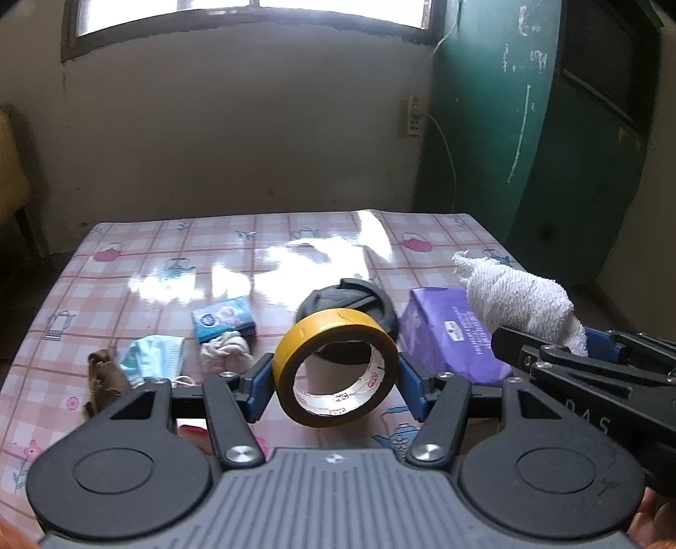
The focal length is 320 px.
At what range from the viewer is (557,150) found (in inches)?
25.02

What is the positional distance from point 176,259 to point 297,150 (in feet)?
2.503

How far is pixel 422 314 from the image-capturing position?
1.062 feet

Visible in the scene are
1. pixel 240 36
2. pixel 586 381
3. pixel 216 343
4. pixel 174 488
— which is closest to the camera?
pixel 174 488

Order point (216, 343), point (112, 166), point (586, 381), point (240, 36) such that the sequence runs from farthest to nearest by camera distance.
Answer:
point (112, 166) > point (240, 36) > point (216, 343) > point (586, 381)

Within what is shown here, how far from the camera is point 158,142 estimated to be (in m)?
0.882

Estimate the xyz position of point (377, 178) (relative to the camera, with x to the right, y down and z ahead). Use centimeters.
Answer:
(16.6, -44.6, 122.4)

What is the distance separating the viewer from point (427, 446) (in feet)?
0.203

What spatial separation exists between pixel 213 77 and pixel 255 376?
1.079m

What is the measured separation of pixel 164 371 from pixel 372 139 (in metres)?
1.100

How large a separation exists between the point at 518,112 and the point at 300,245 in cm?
69.9

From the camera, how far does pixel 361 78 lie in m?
0.946

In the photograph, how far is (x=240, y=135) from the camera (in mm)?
970

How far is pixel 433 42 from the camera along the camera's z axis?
2.949 feet

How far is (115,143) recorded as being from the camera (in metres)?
0.818

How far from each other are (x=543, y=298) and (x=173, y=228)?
58.9cm

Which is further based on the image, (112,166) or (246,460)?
(112,166)

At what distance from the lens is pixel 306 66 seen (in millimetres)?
876

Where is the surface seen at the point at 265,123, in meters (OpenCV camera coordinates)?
(-0.251, -0.573, 0.969)

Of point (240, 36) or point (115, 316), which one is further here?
point (240, 36)

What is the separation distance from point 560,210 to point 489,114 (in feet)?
1.205

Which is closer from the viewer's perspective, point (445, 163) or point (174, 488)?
point (174, 488)

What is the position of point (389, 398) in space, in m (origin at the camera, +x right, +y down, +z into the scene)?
(0.055, 0.117, 0.314)
